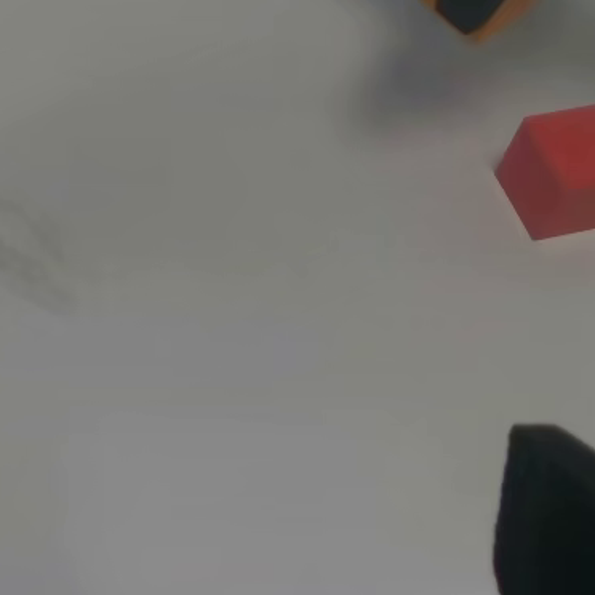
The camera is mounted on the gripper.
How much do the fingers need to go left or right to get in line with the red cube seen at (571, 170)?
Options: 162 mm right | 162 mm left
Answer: 162 mm right
